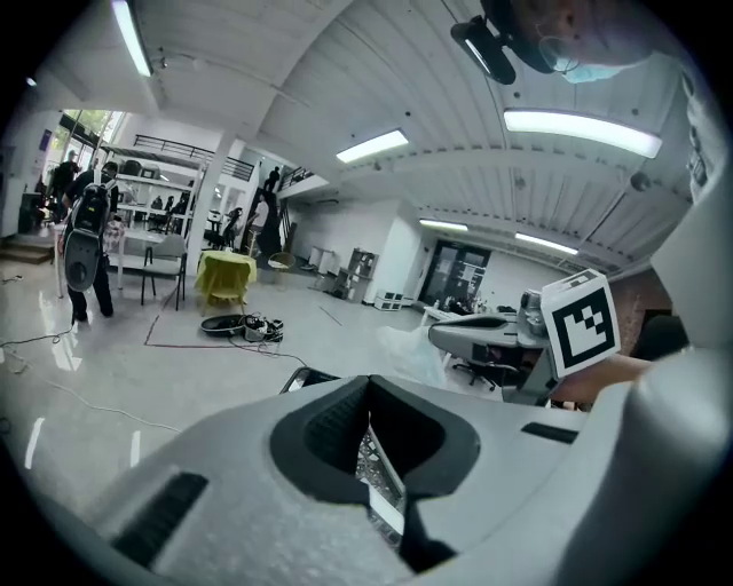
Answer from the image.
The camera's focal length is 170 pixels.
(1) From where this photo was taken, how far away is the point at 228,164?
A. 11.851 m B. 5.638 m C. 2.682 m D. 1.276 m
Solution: B
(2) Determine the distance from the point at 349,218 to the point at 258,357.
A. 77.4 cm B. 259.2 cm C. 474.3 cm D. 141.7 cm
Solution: C
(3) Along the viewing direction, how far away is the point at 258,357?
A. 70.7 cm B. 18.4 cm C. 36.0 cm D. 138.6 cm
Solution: D
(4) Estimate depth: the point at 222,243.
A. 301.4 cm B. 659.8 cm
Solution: A
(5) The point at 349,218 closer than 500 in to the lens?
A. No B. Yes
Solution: B
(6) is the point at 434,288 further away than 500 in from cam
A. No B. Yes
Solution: A
